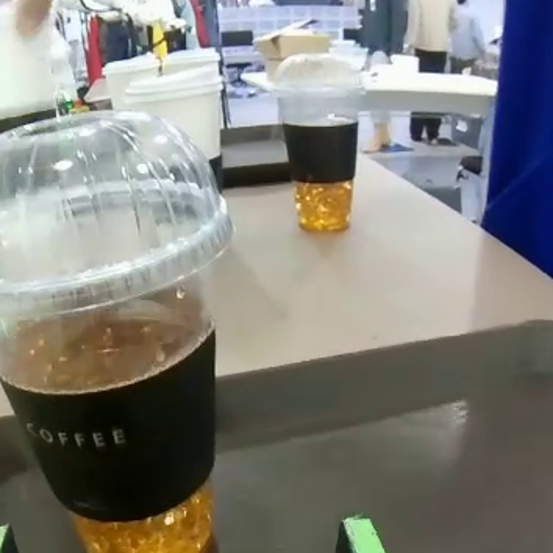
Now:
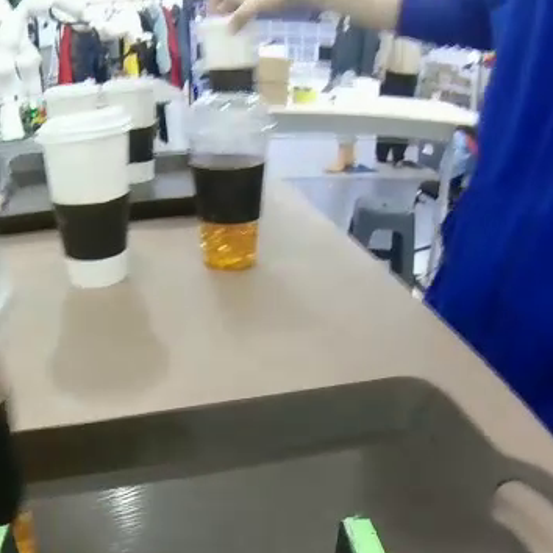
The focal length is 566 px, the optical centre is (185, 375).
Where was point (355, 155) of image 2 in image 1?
[390, 134]
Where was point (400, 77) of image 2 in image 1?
[430, 54]
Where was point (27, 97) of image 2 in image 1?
[61, 89]
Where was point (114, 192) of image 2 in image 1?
[210, 152]
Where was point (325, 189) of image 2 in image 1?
hidden
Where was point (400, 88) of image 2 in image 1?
[431, 65]
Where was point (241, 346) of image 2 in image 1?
[360, 301]
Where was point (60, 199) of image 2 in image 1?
hidden
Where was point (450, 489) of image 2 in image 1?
out of view
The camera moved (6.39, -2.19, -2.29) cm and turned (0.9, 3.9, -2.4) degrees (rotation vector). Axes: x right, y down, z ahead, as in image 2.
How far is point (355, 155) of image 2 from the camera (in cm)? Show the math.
Match in image 1: (390, 134)
Lens distortion: too large to triangulate
Depth ≈ 480.5 cm
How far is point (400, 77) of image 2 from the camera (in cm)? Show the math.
Match in image 1: (430, 54)
Lens distortion: too large to triangulate
Depth ≈ 433.4 cm
